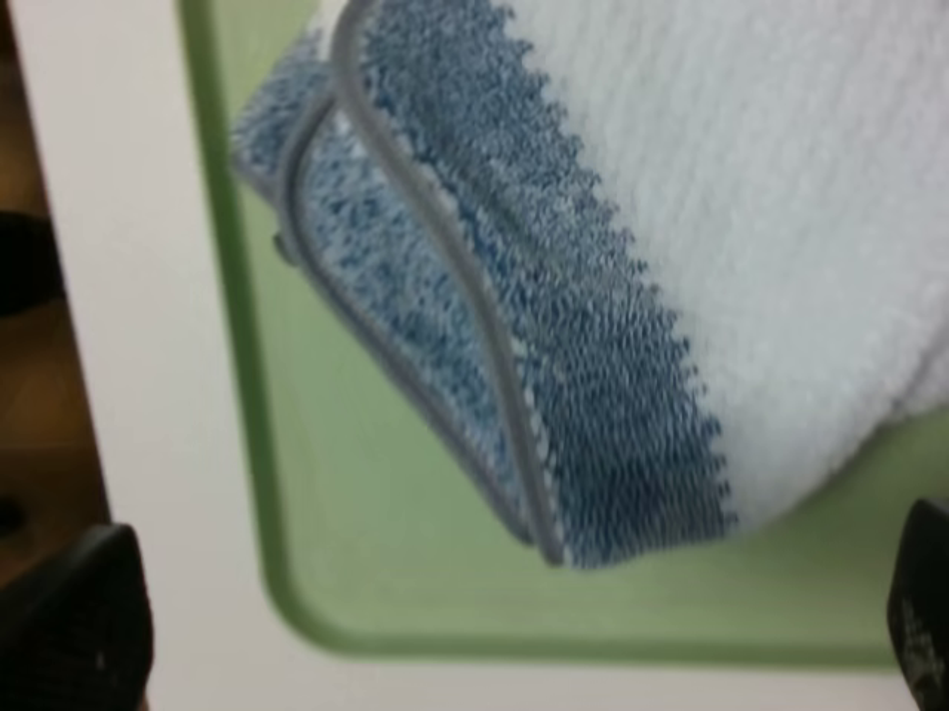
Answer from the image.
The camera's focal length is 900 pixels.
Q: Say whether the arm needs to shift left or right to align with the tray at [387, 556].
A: Looks like left.
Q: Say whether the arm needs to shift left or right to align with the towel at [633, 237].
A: Looks like right.
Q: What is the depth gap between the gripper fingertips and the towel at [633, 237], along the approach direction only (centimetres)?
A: I'd say 12.0 centimetres.
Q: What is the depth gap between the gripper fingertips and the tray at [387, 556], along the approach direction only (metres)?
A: About 0.175 metres, forward only.
